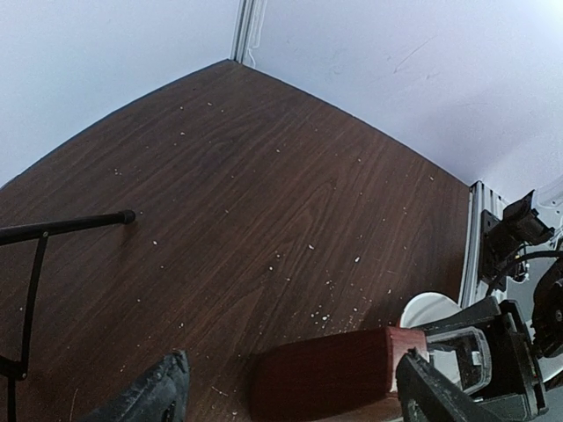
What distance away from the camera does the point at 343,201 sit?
0.47m

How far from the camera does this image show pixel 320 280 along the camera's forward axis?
1.224 ft

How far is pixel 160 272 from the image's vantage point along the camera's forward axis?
0.33 meters

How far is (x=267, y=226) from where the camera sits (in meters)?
0.41

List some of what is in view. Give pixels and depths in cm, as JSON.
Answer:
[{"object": "white bowl", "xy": [427, 307], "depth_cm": 33.2}, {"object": "metronome", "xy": [325, 374], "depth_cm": 16.7}]

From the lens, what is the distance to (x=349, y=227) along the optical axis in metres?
0.44

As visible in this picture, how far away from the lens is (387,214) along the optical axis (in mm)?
477

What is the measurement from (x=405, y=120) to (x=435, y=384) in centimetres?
69.6

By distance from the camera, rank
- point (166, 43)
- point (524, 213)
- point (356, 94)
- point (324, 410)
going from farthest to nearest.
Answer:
point (356, 94) > point (166, 43) > point (524, 213) > point (324, 410)

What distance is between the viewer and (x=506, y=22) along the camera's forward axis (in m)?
0.39

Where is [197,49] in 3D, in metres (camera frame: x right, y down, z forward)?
(-0.217, -0.399, 0.595)

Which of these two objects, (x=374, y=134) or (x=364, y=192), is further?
(x=374, y=134)

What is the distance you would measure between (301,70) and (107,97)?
1.562 feet

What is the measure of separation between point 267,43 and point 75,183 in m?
0.59

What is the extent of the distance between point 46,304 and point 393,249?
0.48 metres

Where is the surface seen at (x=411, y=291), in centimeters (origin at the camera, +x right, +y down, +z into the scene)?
(17.5, 10.4, 39.5)

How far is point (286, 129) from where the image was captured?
1.821ft

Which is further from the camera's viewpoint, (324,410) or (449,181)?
(449,181)
